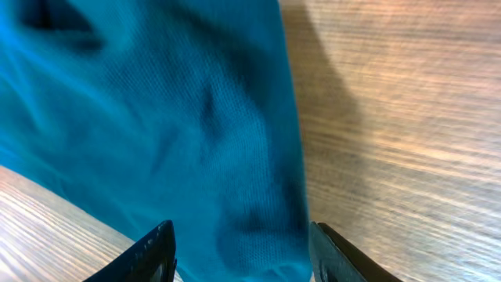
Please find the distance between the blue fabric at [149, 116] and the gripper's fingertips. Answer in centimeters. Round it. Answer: about 9 cm
